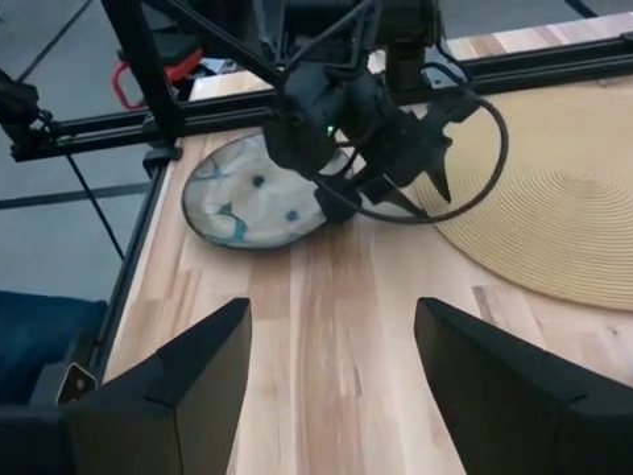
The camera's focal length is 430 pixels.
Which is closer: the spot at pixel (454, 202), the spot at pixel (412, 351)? the spot at pixel (412, 351)
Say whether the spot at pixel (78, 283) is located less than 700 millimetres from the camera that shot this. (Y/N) N
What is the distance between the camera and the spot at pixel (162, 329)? 429 millimetres
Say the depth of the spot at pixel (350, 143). 412 millimetres
